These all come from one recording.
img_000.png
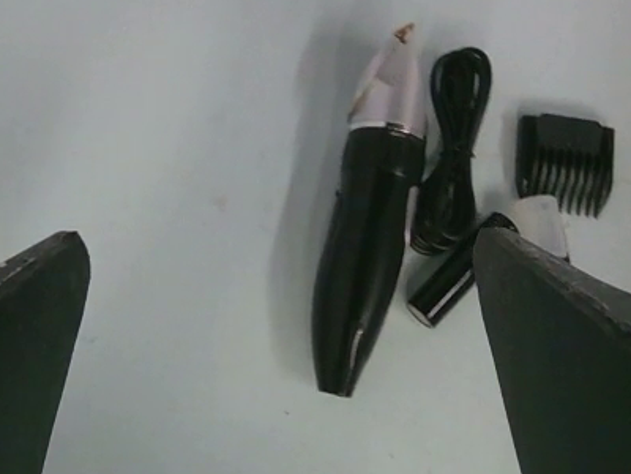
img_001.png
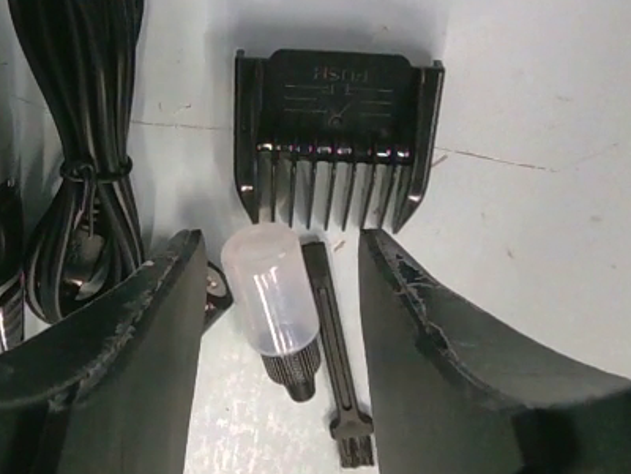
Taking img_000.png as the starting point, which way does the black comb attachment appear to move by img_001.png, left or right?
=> left
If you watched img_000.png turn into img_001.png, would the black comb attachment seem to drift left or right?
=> left
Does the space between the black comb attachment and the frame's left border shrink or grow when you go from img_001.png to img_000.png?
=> grow
